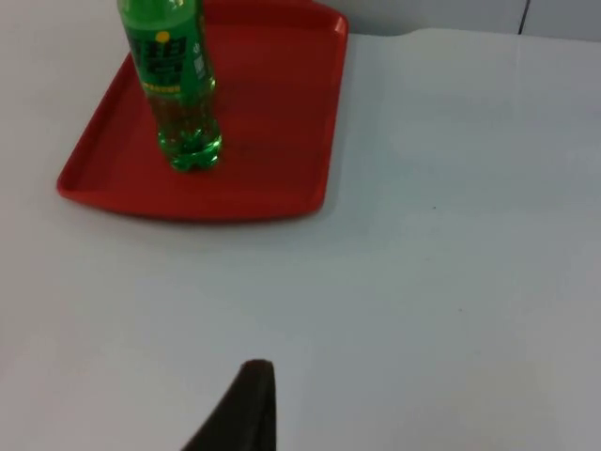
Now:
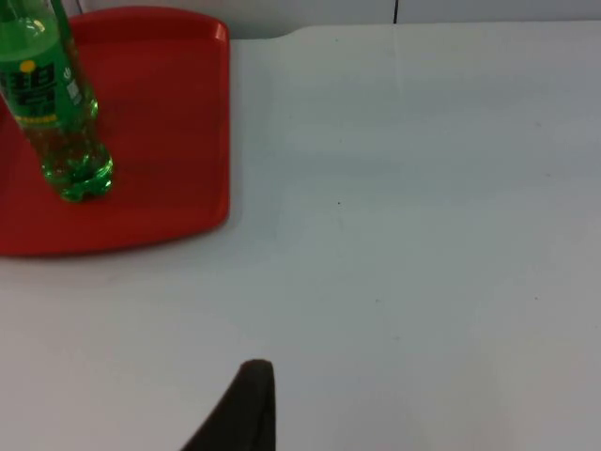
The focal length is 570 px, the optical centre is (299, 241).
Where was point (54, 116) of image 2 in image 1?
[179, 88]
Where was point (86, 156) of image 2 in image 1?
[199, 130]
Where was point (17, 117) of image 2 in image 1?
[144, 84]
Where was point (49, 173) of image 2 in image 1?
[163, 141]
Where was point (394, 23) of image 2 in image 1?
[519, 33]
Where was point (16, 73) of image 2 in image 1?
[151, 42]
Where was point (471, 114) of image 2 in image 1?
[590, 136]
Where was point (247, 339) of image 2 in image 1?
[324, 327]
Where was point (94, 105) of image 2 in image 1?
[212, 82]
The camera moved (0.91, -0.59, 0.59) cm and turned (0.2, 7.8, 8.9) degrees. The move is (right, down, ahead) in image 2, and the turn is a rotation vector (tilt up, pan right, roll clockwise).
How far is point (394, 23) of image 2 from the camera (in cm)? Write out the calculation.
In image 1: (519, 33)
Lens distortion: small
With the camera's turn undone = (519, 33) rotated by (-0.2, -7.8, -8.9) degrees = (401, 19)
Parallax in x = 401 − 394 = 7 px, too small to triangulate
Estimated depth ≈ 72.1 cm
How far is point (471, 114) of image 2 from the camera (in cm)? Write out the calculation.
In image 1: (590, 136)
Lens distortion: small
With the camera's turn undone = (590, 136) rotated by (-0.2, -7.8, -8.9) degrees = (480, 108)
Parallax in x = 480 − 471 = 9 px, too small to triangulate
Estimated depth ≈ 60.5 cm
